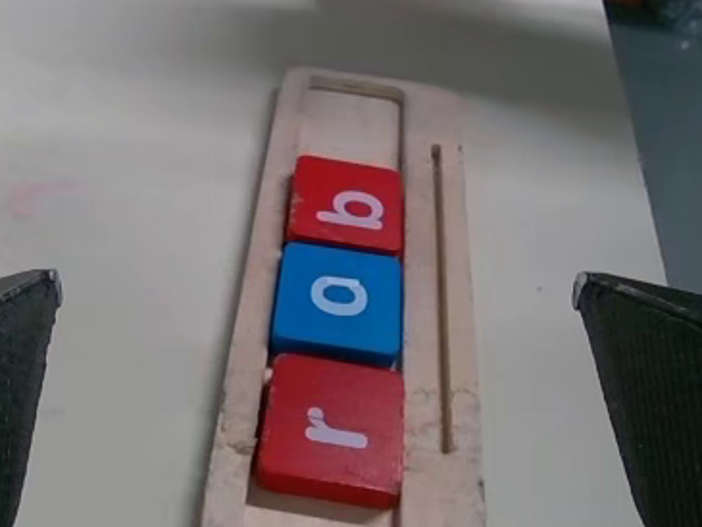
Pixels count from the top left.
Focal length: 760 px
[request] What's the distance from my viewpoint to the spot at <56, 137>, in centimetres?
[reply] Roughly 23.1 centimetres.
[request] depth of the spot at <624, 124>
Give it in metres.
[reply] Roughly 0.286 metres.
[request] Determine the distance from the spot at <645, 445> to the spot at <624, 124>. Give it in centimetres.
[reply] Roughly 21.7 centimetres.
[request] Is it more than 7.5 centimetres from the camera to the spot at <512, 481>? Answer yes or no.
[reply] Yes.
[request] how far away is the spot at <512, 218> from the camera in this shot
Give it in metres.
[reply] Roughly 0.244 metres.
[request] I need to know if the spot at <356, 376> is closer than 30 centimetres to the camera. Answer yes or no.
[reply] Yes.
